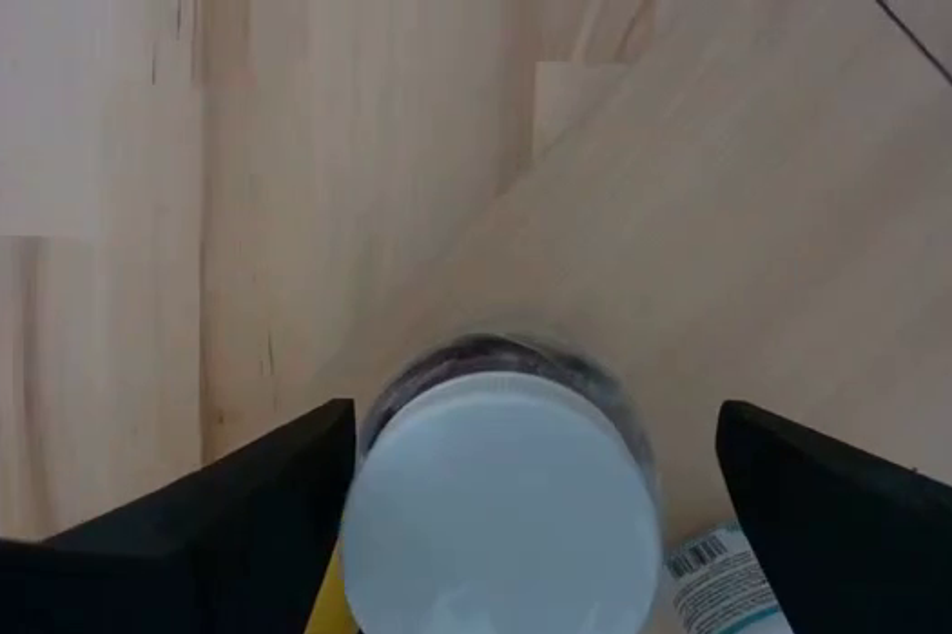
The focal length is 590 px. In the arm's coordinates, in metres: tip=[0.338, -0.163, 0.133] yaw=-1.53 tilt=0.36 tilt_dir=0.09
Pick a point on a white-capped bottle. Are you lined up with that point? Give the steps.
White-capped bottle: at (499, 517)
Where the gripper would land: (547, 433)
Error right in the picture ≈ -0.009 m
Error up in the picture ≈ -0.009 m
Picture right, in the arm's axes = (cos(yaw), sin(yaw)) = (cos(-1.53), sin(-1.53)) = (0.041, -0.999)
Picture up, in the arm's axes = (-sin(yaw), cos(yaw)) = (0.999, 0.041)
Move = error right · picture right + error up · picture up = -0.009 · (0.041, -0.999) + (-0.009) · (0.999, 0.041) = (-0.009, 0.009) m
New position = tip + move = (0.338, -0.163) + (-0.009, 0.009) = (0.329, -0.154) m
Length of the move = √((-0.009)² + 0.009²) = 0.013 m
Lined up (within 0.02 m)? 0.013 < 0.02, so yes
